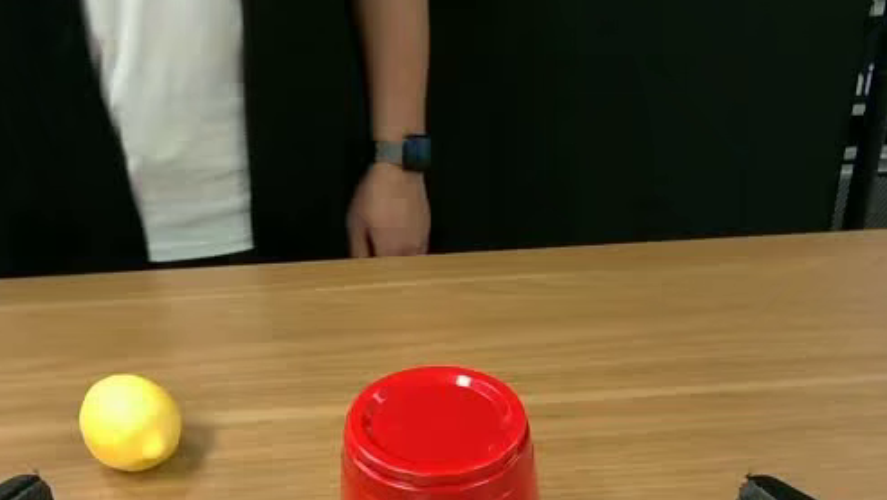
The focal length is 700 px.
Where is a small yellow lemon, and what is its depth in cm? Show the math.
Location: (128, 421)
Edges: (78, 423), (181, 423)
Apparent span = 181 − 78 = 103 px
True span ≈ 5.5 cm
Distance = focal length × true span / apparent span = 700 × 5.5 / 103 = 37.4 cm
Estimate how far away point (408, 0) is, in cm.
63.8
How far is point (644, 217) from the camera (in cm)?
81.2
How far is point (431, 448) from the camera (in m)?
0.227
